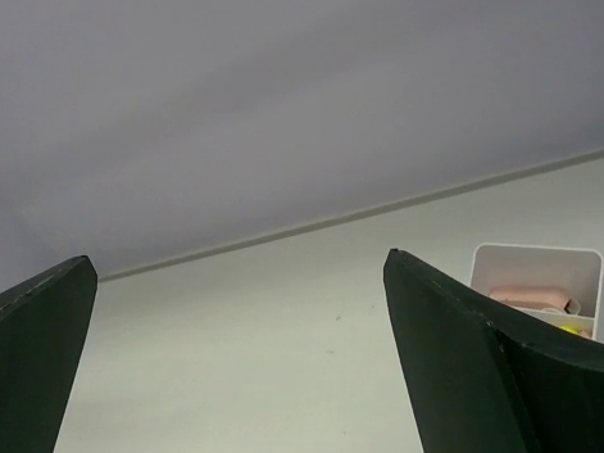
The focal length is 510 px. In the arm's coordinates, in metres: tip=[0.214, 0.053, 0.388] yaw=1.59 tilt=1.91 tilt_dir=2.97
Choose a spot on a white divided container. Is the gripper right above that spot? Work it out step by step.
White divided container: pixel (577, 271)
Spot straight below the gripper: below the image
Offset right in the image ≈ 0.157 m
Offset up in the image ≈ 0.199 m
Image right, in the arm's axes = (cos(yaw), sin(yaw)) = (cos(1.59), sin(1.59)) = (-0.019, 1.000)
Image up, in the arm's axes = (-sin(yaw), cos(yaw)) = (-1.000, -0.019)
Move = offset right · image right + offset up · image up = 0.157 · (-0.019, 1.000) + 0.199 · (-1.000, -0.019) = (-0.202, 0.153) m
New position = tip + move = (0.214, 0.053) + (-0.202, 0.153) = (0.012, 0.206) m
Distance to move = √((-0.202)² + 0.153²) = 0.253 m
Lined up (within 0.02 m)? 0.253 ≥ 0.02, so no
